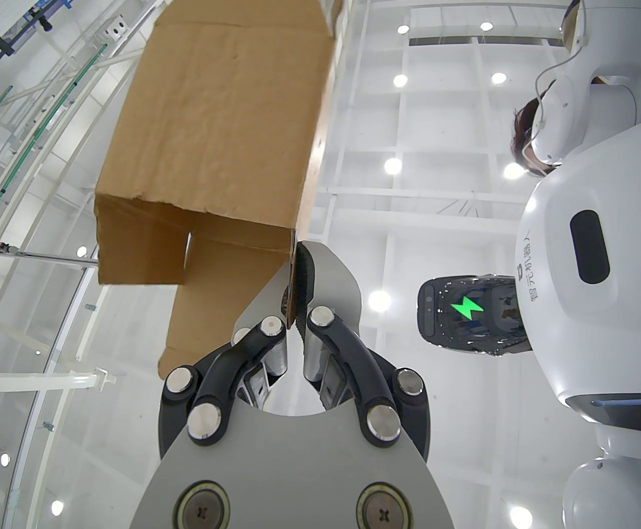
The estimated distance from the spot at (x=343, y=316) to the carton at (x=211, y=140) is 0.09 m.
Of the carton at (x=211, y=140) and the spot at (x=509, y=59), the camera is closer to the carton at (x=211, y=140).
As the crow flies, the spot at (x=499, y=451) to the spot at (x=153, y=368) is 4.92 m.
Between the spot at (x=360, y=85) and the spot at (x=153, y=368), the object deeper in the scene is the spot at (x=360, y=85).
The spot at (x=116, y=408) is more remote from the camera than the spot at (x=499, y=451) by 0.58 m.
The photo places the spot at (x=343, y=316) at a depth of 0.09 m.
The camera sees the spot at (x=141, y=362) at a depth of 3.51 m.
